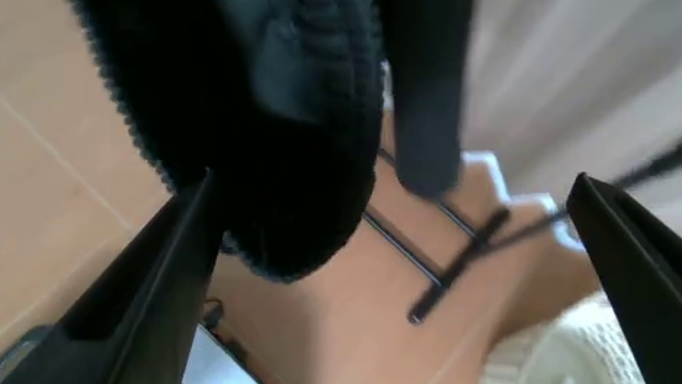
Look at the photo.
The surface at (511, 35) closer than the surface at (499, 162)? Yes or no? yes
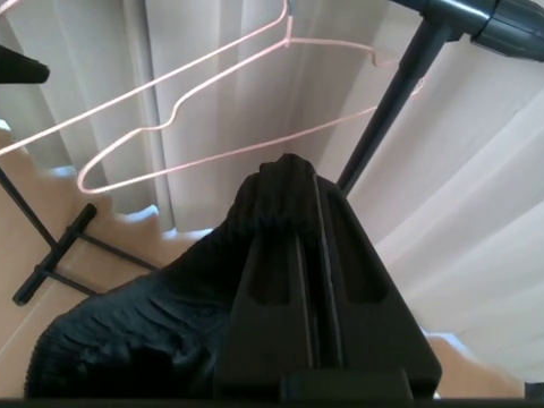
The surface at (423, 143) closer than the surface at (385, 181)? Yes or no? yes
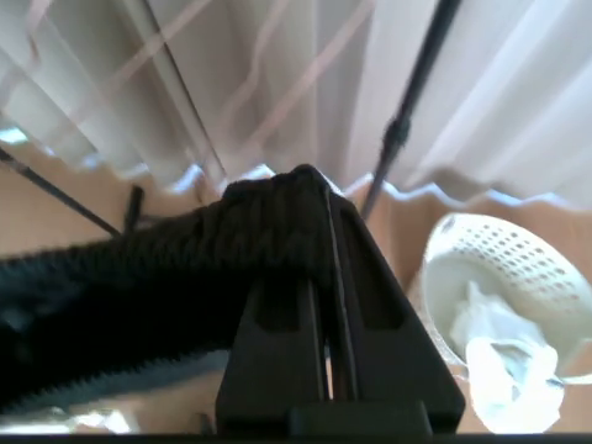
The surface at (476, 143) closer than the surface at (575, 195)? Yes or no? yes
